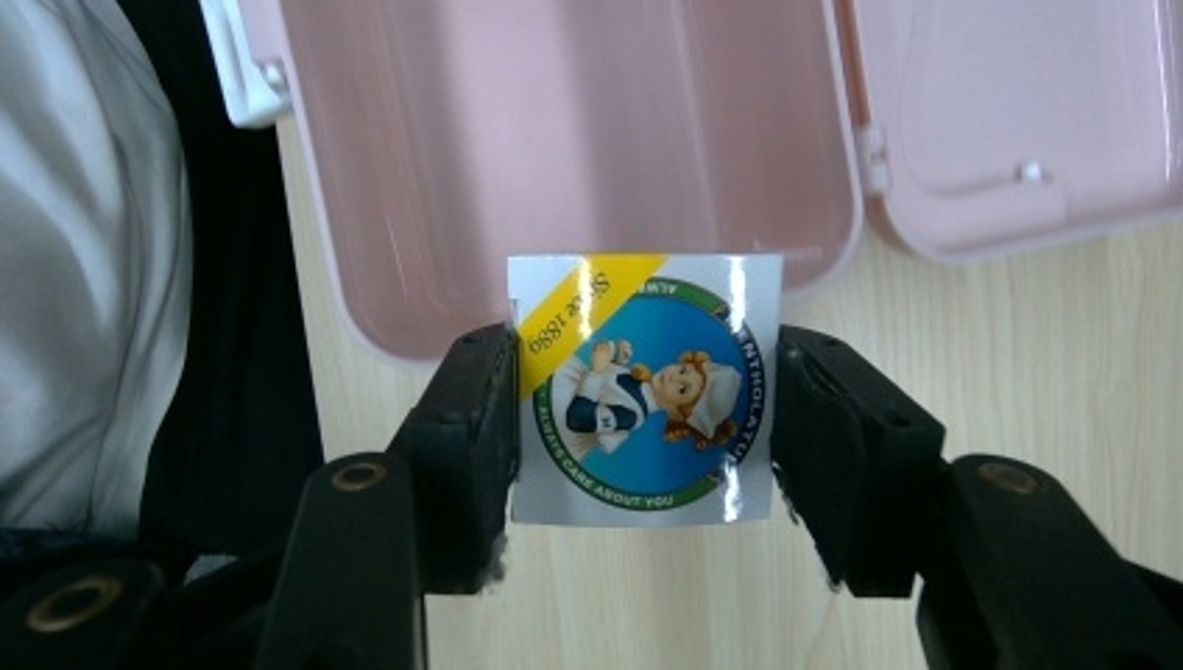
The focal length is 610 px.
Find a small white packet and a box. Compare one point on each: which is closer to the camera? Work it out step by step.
Small white packet: pixel (645, 328), depth: about 9.9 cm
Box: pixel (528, 127), depth: about 29.0 cm
Comparison: 9.9 < 29.0
Closer to the camera: small white packet
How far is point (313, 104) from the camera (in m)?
0.170
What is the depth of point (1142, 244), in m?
0.322
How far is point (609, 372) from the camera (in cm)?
10.1
